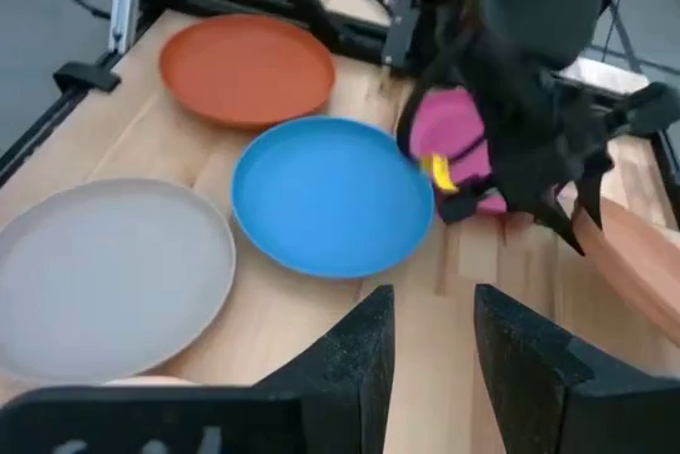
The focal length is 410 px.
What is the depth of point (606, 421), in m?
0.051
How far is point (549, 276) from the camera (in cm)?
43.7
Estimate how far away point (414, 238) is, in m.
0.400
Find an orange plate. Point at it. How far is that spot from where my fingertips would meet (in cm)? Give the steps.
Where the fingertips would meet: pixel (440, 298), depth ≈ 10.9 cm
Orange plate: pixel (247, 71), depth ≈ 49.6 cm
Forward = object depth − fingertip depth = 49.6 − 10.9 = 38.7 cm
Right of the fingertips ≈ -19.8 cm
Down from the fingertips ≈ -21.1 cm
Straight-line distance = √(forward² + right² + down²) = √(38.7² + (-19.8)² + (-21.1)²) = 48.3 cm
